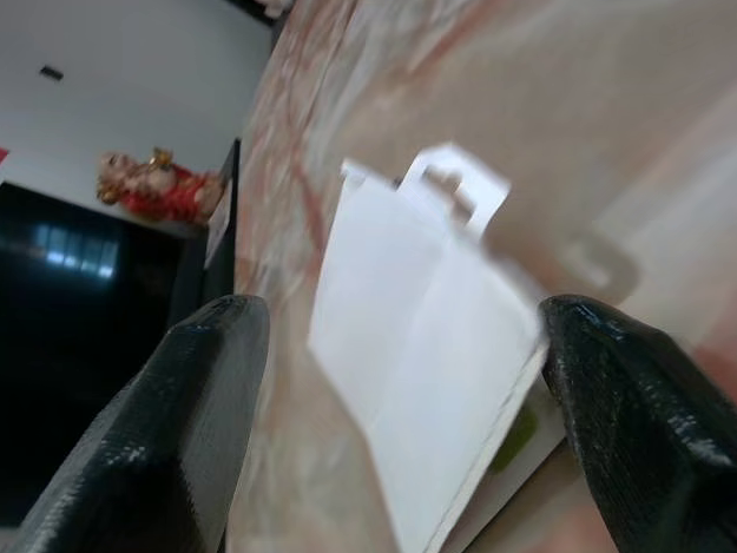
- Estimate depth: point (356, 199). (in millimetres) Format: JSON
- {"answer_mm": 181}
- Estimate depth: point (284, 381). (in millimetres) Format: JSON
- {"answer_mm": 283}
- Estimate depth: point (680, 83). (in millimetres) Format: JSON
- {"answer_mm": 115}
- Estimate depth: point (308, 120). (in millimetres) Format: JSON
- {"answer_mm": 408}
- Estimate depth: point (547, 52). (in millimetres) Format: JSON
- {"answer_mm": 164}
- Estimate depth: point (441, 19). (in millimetres) Format: JSON
- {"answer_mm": 242}
- How far is point (451, 243) from me, looking through this camera? (in millimetres) Format: JSON
- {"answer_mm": 137}
